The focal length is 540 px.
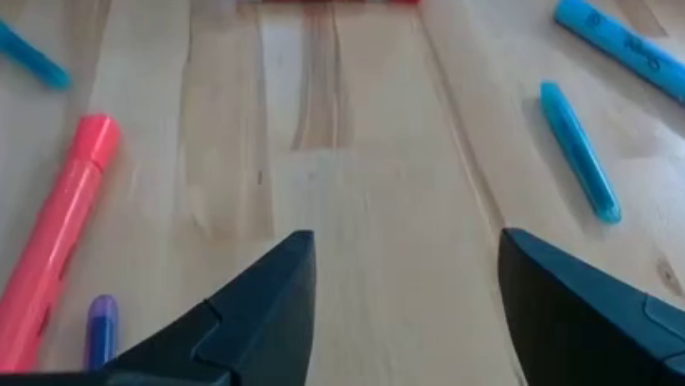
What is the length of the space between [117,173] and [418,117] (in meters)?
0.15

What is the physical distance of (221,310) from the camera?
0.07 metres

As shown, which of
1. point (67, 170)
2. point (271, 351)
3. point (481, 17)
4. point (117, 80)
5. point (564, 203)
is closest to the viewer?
point (271, 351)

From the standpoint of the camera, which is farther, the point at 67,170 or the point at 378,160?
the point at 378,160

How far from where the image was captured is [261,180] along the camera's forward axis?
25.3 centimetres

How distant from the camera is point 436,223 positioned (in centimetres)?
24.6

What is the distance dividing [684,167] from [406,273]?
0.17 metres

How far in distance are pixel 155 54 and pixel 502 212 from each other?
0.663ft

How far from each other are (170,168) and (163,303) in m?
0.07

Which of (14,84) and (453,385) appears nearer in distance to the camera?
(453,385)

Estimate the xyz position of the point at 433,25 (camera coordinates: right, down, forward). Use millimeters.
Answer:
(57, -104, 330)

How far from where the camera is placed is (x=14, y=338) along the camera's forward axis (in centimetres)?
19.3

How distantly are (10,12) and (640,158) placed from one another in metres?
0.36

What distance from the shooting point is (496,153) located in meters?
0.27

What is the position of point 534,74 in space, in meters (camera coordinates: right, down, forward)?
(0.113, -0.070, 0.311)

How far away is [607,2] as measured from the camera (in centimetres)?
35.9

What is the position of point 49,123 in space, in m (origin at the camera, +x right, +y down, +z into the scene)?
(-0.141, -0.033, 0.264)

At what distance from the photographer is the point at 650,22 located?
1.149 ft

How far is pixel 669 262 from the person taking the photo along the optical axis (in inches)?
9.56

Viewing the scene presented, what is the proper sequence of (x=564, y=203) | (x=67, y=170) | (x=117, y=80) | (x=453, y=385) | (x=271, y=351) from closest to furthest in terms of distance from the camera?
(x=271, y=351)
(x=453, y=385)
(x=67, y=170)
(x=564, y=203)
(x=117, y=80)

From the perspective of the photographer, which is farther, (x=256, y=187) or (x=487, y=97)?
(x=487, y=97)

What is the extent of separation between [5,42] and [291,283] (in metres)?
0.28

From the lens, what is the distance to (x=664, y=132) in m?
0.29
